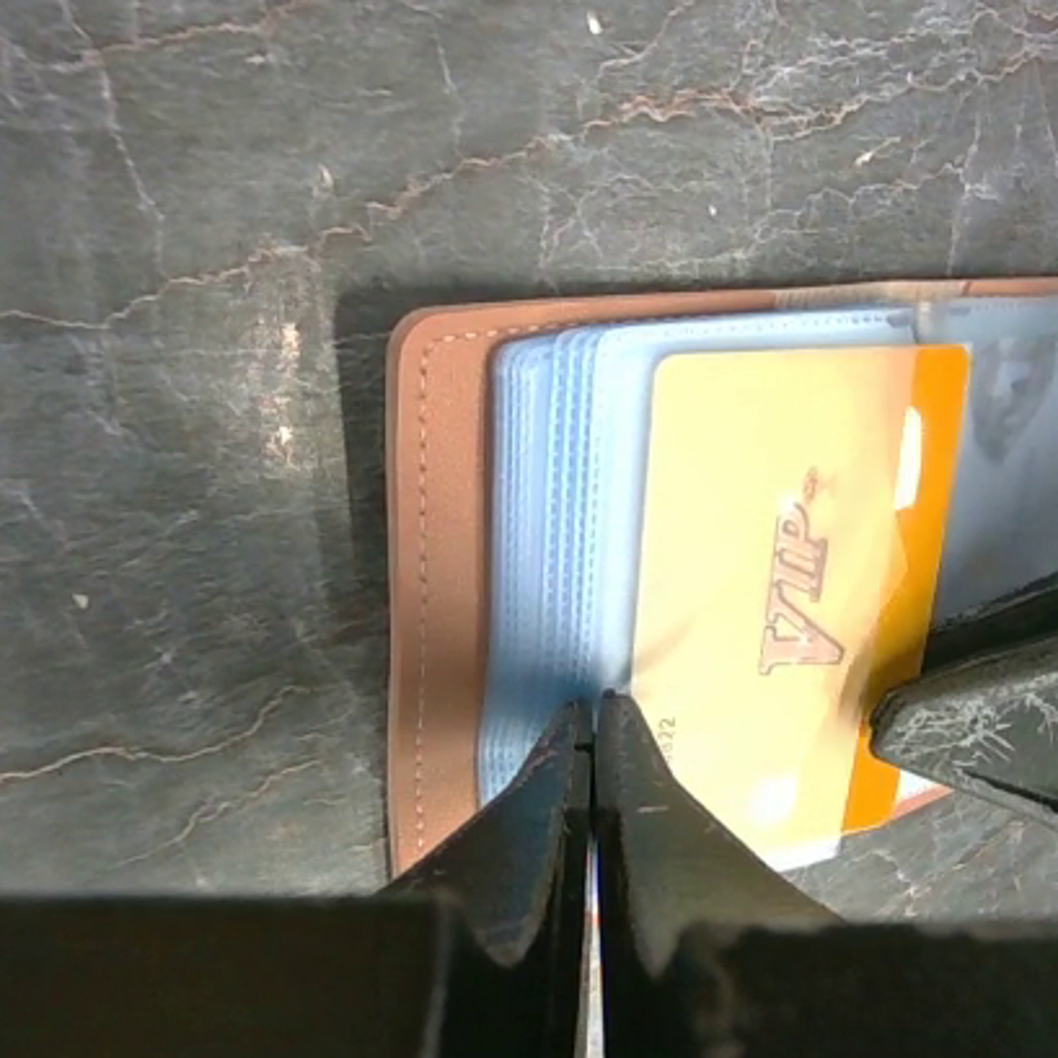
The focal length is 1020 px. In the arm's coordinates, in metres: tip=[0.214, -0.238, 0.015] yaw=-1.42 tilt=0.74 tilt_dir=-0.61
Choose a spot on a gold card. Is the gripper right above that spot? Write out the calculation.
Gold card: pixel (800, 464)
Spot straight below the gripper: (560, 706)
Error right in the picture ≈ 0.033 m
Error up in the picture ≈ 0.036 m
Picture right, in the arm's axes = (cos(yaw), sin(yaw)) = (cos(-1.42), sin(-1.42)) = (0.150, -0.989)
Picture up, in the arm's axes = (-sin(yaw), cos(yaw)) = (0.989, 0.150)
Move = error right × picture right + error up × picture up = 0.033 × (0.150, -0.989) + 0.036 × (0.989, 0.150) = (0.041, -0.027) m
Target = tip + move = (0.214, -0.238) + (0.041, -0.027) = (0.255, -0.265) m
Distance to move = √(0.041² + (-0.027)²) = 0.049 m
Lined up (within 0.02 m)? 0.049 ≥ 0.02, so no
